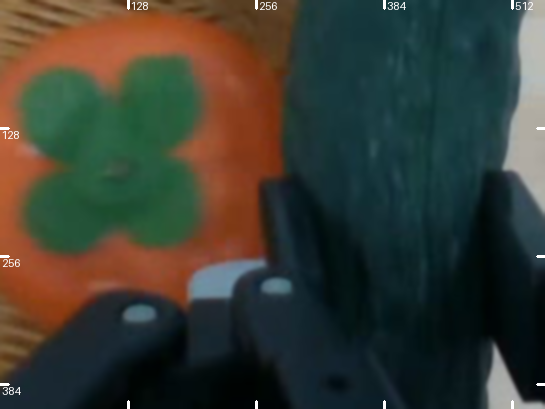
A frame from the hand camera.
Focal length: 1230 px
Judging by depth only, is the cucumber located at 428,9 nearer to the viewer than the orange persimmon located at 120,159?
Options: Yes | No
Yes
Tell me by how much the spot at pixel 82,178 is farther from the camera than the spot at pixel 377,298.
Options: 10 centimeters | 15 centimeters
10 centimeters
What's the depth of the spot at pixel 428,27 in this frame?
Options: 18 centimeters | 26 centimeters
18 centimeters
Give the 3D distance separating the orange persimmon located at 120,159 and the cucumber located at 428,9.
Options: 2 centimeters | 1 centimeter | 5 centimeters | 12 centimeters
12 centimeters
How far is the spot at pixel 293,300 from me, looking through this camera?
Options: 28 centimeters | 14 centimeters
14 centimeters
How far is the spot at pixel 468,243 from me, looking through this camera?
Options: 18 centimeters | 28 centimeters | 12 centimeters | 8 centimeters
18 centimeters
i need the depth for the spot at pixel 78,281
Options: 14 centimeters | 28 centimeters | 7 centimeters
28 centimeters
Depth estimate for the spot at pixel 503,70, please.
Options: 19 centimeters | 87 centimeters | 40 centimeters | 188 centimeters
19 centimeters
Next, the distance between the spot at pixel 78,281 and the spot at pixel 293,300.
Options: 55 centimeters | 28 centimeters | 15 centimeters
15 centimeters
